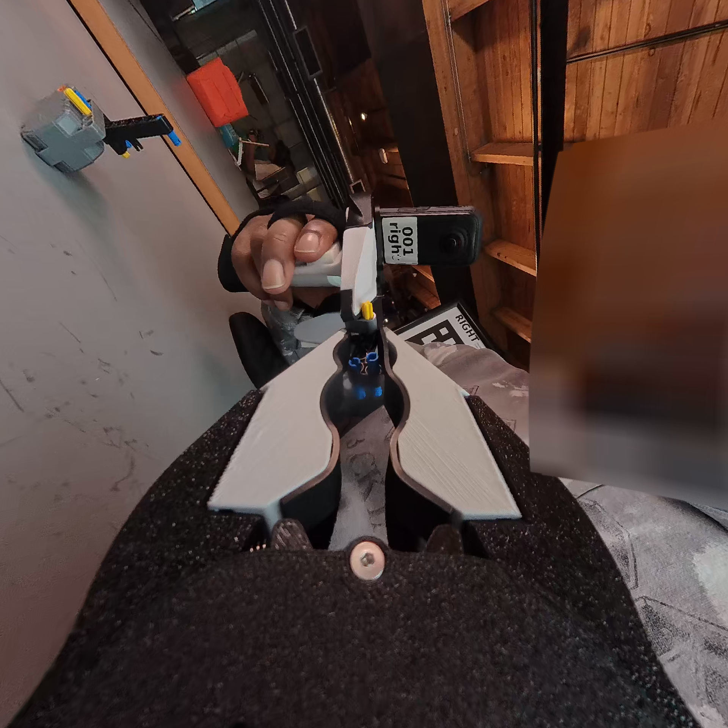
How big is the depth gap between the surface at (637, 542) and the surface at (11, 340), in cm?
10.4
Which of the surface at (270, 320) and the surface at (474, 402) is at the greater distance from the camera?
surface at (270, 320)
Check whether the distance from the camera to the surface at (537, 48) exceeds 160 cm.
yes
What's the depth of the surface at (217, 240) in this frame, in cm?
48.7
